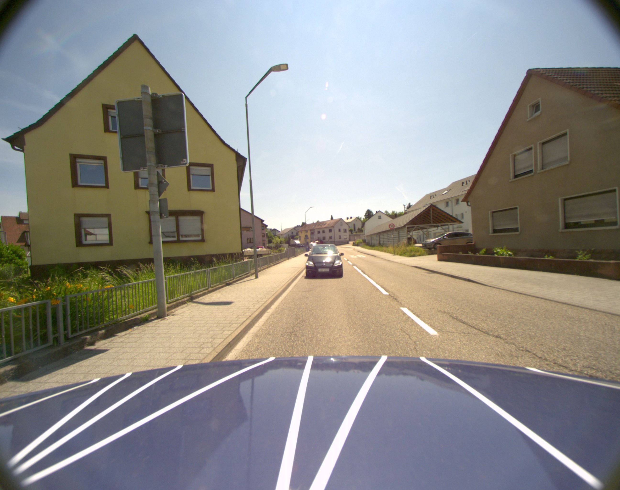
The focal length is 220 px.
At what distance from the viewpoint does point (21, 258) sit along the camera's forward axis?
14.3 meters

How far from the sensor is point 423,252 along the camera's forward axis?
19.4 metres

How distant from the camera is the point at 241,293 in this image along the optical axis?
7.38 metres

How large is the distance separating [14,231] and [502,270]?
258ft

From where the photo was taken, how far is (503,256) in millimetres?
10771

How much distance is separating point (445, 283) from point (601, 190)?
21.4 ft

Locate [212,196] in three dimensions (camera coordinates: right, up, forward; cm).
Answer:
(-563, 287, 1236)

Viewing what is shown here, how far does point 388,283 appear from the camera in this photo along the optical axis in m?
8.77

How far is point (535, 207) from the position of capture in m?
10.3

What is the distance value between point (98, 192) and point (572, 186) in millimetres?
21174

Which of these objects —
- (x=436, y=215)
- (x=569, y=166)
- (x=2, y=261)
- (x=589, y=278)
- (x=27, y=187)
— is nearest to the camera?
(x=589, y=278)

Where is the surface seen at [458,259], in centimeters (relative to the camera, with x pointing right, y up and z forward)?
(850, -69, 1260)

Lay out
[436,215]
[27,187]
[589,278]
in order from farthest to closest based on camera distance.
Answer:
1. [436,215]
2. [27,187]
3. [589,278]

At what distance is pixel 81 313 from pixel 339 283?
759 centimetres

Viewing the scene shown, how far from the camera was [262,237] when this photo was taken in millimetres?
52858

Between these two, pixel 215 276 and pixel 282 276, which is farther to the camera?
pixel 282 276

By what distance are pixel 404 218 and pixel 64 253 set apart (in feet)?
100

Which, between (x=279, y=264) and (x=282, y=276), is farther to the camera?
(x=279, y=264)

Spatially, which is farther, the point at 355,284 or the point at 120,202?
the point at 120,202

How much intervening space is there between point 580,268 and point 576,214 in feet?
10.9

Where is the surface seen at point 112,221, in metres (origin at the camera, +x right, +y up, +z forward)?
(-9.92, 1.28, 10.86)

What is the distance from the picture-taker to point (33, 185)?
9.89 meters

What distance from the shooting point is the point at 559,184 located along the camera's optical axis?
9339 millimetres
